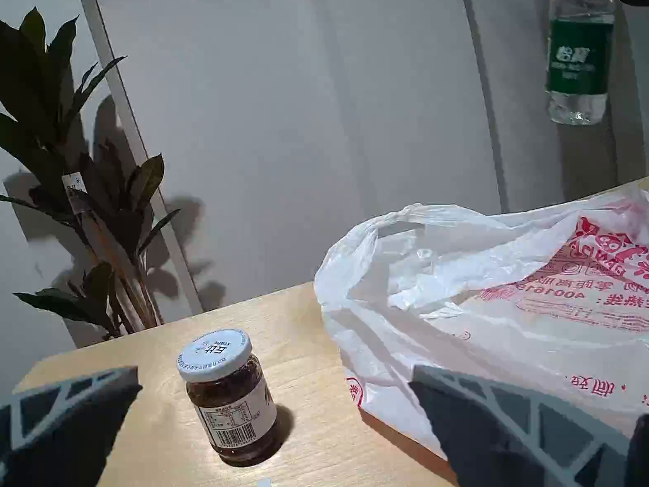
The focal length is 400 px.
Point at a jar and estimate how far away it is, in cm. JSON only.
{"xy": [218, 366], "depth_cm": 26.8}
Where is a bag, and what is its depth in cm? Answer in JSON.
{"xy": [624, 303], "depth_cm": 32.4}
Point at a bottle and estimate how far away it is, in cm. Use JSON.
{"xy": [579, 8], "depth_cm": 28.9}
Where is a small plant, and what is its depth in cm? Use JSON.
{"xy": [19, 71], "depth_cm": 101.7}
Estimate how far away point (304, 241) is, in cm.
173.5
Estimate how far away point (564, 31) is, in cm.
30.9
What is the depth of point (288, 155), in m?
1.63
